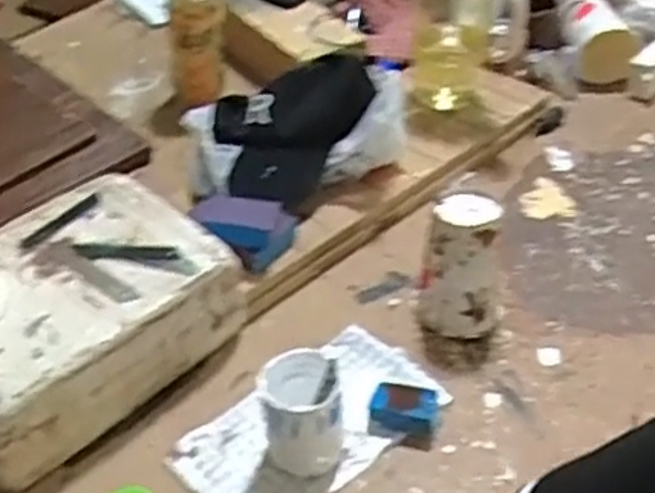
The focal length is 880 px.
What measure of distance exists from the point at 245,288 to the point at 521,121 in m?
0.489

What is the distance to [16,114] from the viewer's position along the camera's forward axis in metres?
1.089

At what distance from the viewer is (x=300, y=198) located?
940 millimetres

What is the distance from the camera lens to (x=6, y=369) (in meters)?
0.689

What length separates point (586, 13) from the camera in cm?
129.4

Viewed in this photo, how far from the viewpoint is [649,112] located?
1.216 m

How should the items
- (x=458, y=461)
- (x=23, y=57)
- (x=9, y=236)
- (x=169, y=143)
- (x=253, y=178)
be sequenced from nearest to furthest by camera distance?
1. (x=458, y=461)
2. (x=9, y=236)
3. (x=253, y=178)
4. (x=169, y=143)
5. (x=23, y=57)

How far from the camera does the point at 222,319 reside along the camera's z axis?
2.692 feet

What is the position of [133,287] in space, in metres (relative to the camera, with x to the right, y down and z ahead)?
(-0.168, 0.035, 0.762)

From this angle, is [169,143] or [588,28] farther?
[588,28]

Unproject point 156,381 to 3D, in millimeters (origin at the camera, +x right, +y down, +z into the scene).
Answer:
(-151, 120, 778)

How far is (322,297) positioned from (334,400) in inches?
8.76

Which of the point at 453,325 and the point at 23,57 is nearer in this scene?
the point at 453,325

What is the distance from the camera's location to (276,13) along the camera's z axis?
1288 millimetres

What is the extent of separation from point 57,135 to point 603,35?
0.747 metres

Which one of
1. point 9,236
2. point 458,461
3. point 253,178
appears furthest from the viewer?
point 253,178

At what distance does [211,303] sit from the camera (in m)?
0.804

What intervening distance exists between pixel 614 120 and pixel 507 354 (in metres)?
0.503

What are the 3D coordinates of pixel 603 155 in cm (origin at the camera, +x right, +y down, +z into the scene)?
(35.3, -11.7, 114.7)

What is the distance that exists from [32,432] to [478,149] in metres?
0.651

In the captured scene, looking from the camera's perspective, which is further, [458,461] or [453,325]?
[453,325]

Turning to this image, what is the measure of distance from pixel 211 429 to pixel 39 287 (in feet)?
0.636

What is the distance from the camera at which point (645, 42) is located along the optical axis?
1272 millimetres
